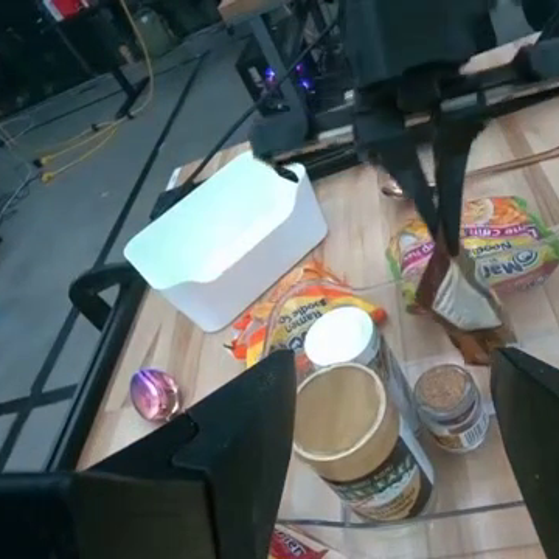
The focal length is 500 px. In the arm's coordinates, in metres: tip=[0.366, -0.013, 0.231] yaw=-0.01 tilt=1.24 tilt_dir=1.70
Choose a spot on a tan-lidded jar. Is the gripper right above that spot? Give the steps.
Tan-lidded jar: at (340, 415)
Where the gripper would land: below the picture
Offset right in the picture ≈ -0.069 m
Offset up in the picture ≈ 0.083 m
Picture right, in the arm's axes = (cos(yaw), sin(yaw)) = (cos(-0.01), sin(-0.01)) = (1.000, -0.010)
Picture up, in the arm's axes = (-sin(yaw), cos(yaw)) = (0.010, 1.000)
Move = offset right × picture right + offset up × picture up = -0.069 × (1.000, -0.010) + 0.083 × (0.010, 1.000) = (-0.068, 0.084) m
Target = tip + move = (0.366, -0.013) + (-0.068, 0.084) = (0.298, 0.071) m
Length of the move = √((-0.068)² + 0.084²) = 0.108 m
Lined up (within 0.02 m)? 0.108 ≥ 0.02, so no
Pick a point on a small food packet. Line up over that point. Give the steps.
Small food packet: at (460, 305)
Where the gripper would land: below the picture
Offset right in the picture ≈ 0.005 m
Offset up in the picture ≈ 0.127 m
Picture right, in the arm's axes = (cos(yaw), sin(yaw)) = (cos(-0.01), sin(-0.01)) = (1.000, -0.010)
Picture up, in the arm's axes = (-sin(yaw), cos(yaw)) = (0.010, 1.000)
Move = offset right × picture right + offset up × picture up = 0.005 × (1.000, -0.010) + 0.127 × (0.010, 1.000) = (0.006, 0.127) m
Target = tip + move = (0.366, -0.013) + (0.006, 0.127) = (0.372, 0.114) m
Length of the move = √(0.006² + 0.127²) = 0.127 m
Lined up before moving (within 0.02 m)? 0.127 ≥ 0.02, so no
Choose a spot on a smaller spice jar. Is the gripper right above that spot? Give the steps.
Smaller spice jar: at (446, 398)
Where the gripper would land: below the picture
Offset right in the picture ≈ -0.022 m
Offset up in the picture ≈ 0.119 m
Picture right, in the arm's axes = (cos(yaw), sin(yaw)) = (cos(-0.01), sin(-0.01)) = (1.000, -0.010)
Picture up, in the arm's axes = (-sin(yaw), cos(yaw)) = (0.010, 1.000)
Move = offset right × picture right + offset up × picture up = -0.022 × (1.000, -0.010) + 0.119 × (0.010, 1.000) = (-0.021, 0.119) m
Target = tip + move = (0.366, -0.013) + (-0.021, 0.119) = (0.345, 0.106) m
Length of the move = √((-0.021)² + 0.119²) = 0.121 m
Lined up (within 0.02 m)? 0.121 ≥ 0.02, so no
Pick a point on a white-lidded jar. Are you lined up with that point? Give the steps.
White-lidded jar: at (339, 337)
Where the gripper would land: below the picture
Offset right in the picture ≈ -0.070 m
Offset up in the picture ≈ 0.138 m
Picture right, in the arm's axes = (cos(yaw), sin(yaw)) = (cos(-0.01), sin(-0.01)) = (1.000, -0.010)
Picture up, in the arm's axes = (-sin(yaw), cos(yaw)) = (0.010, 1.000)
Move = offset right × picture right + offset up × picture up = -0.070 × (1.000, -0.010) + 0.138 × (0.010, 1.000) = (-0.069, 0.139) m
Target = tip + move = (0.366, -0.013) + (-0.069, 0.139) = (0.297, 0.126) m
Length of the move = √((-0.069)² + 0.139²) = 0.155 m
Lined up (within 0.02 m)? 0.155 ≥ 0.02, so no
